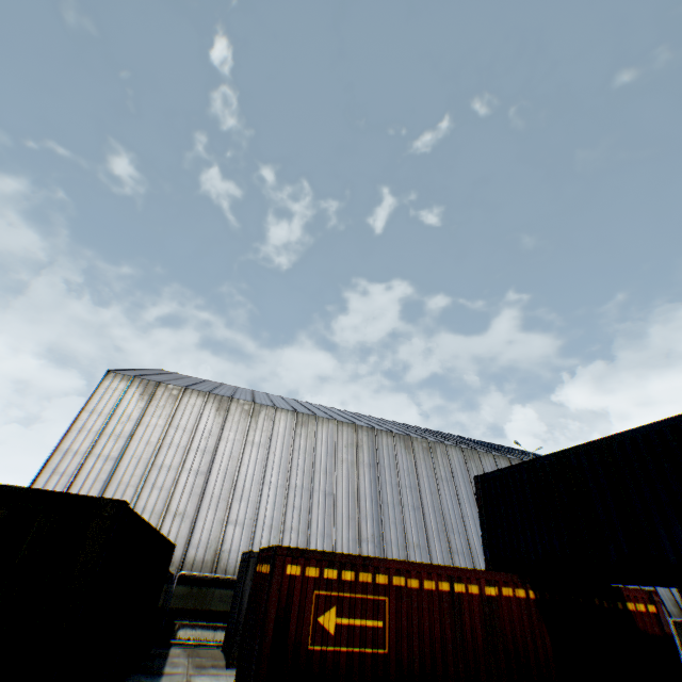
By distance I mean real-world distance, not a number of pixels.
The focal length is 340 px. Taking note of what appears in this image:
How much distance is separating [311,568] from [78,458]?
49.1 ft

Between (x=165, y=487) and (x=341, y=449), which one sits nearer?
(x=165, y=487)

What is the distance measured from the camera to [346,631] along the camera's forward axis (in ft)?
24.9

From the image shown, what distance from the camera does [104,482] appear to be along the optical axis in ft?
53.8

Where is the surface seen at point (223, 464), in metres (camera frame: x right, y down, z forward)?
(-6.54, 6.84, 18.94)

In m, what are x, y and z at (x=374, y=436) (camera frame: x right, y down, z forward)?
(2.35, 6.68, 23.89)

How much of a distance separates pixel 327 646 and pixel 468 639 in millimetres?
3607

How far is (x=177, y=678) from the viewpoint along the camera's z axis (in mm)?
8852

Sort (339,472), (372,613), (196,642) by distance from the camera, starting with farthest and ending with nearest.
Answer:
(339,472) → (196,642) → (372,613)

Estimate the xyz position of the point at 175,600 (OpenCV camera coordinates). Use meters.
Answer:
(-7.05, 11.03, 14.50)

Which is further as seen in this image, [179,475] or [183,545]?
[179,475]

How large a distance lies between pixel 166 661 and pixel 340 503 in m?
10.8

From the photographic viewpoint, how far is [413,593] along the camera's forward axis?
8.45 metres

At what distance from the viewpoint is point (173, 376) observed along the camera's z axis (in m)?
27.5

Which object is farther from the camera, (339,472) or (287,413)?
(287,413)

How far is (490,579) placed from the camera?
9266 millimetres

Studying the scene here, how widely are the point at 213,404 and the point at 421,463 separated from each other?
47.5 ft

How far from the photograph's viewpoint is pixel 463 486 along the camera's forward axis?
23578 mm

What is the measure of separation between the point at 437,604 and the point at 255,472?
13.0 metres

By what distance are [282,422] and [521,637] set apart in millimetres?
15917

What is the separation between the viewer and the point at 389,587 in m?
8.34

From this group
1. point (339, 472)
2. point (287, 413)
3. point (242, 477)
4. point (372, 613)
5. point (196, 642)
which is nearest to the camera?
point (372, 613)

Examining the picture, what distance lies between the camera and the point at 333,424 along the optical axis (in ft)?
76.6
